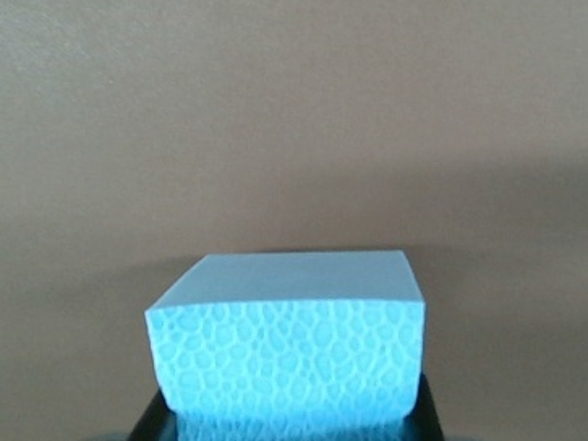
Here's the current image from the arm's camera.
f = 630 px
- I'm trying to tell which is farther from the camera, the spot at pixel (193, 354) or the spot at pixel (441, 101).
- The spot at pixel (441, 101).
- Compare the depth of the spot at pixel (564, 315) and the spot at pixel (347, 282); which is closer to the camera?
- The spot at pixel (347, 282).
- camera to the spot at pixel (465, 333) distance pls
[mm]
- About 221 mm.
- Can you tell how far the spot at pixel (76, 248) is from the camera? [mm]
- About 220 mm.
- From the camera, how far is the spot at pixel (295, 8)? [mm]
- About 202 mm.
- How far would I have to move to get from the spot at pixel (465, 333) to the spot at pixel (193, 354) in a straight line? [mm]
- About 117 mm.
- Measure the spot at pixel (347, 282) to the spot at pixel (76, 248), straight line. [mm]
- About 108 mm.
